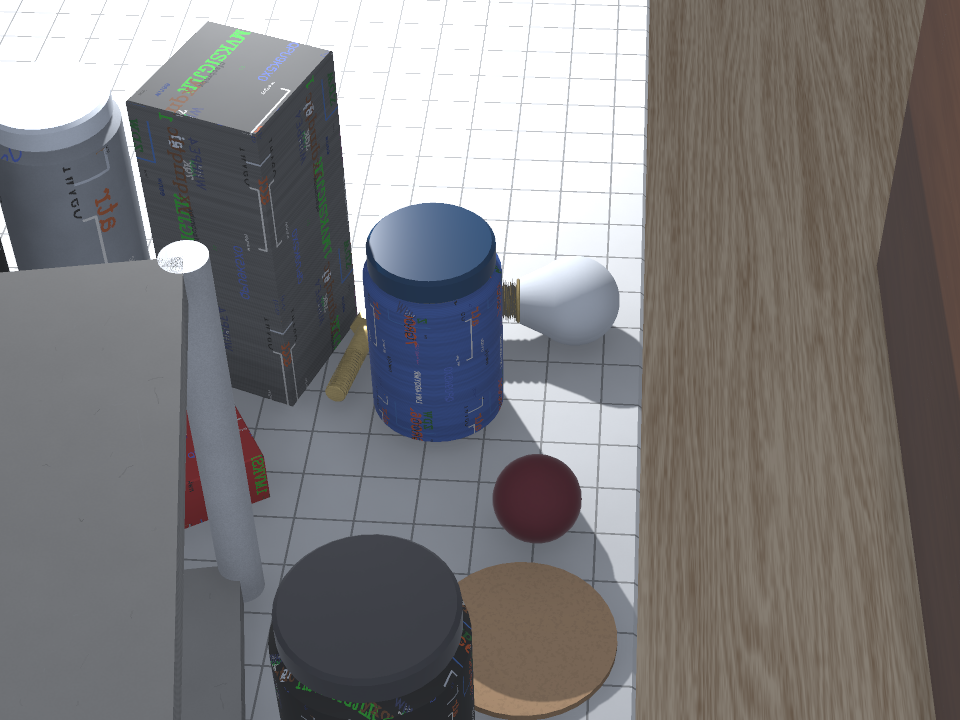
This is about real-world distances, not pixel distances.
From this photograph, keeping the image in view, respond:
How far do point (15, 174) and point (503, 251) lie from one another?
0.290 m

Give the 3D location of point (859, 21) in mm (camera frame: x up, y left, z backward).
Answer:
(481, -540, -2422)

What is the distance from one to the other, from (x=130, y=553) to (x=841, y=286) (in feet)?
5.045

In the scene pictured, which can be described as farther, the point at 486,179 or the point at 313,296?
the point at 486,179

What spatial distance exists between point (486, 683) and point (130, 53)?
59.2cm

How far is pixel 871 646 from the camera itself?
163.6 cm

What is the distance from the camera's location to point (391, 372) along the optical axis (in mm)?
882

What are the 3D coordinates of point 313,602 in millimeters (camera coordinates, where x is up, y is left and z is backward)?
(-96, 66, -675)

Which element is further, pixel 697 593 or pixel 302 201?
pixel 697 593

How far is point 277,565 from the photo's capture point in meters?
0.855

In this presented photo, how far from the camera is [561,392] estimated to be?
940 millimetres

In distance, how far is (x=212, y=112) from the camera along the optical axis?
0.822 m

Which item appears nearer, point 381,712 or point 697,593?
point 381,712

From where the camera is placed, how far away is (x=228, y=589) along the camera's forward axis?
2.700 ft

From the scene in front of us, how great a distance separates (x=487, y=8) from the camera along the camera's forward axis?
1224 millimetres

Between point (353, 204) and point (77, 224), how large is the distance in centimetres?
19.4

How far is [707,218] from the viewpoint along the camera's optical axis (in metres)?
2.110
